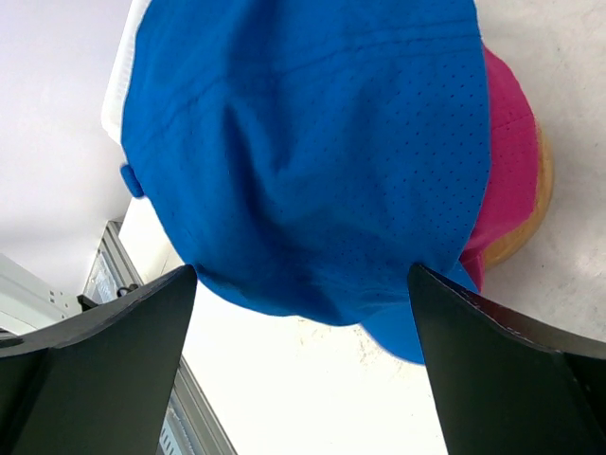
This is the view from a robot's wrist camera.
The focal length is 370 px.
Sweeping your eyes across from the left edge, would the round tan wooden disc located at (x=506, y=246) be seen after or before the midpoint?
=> After
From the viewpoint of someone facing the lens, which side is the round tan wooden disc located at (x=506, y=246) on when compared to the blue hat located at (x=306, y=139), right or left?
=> Left
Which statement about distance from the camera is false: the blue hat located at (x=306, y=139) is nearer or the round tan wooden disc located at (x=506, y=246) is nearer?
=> The round tan wooden disc is nearer
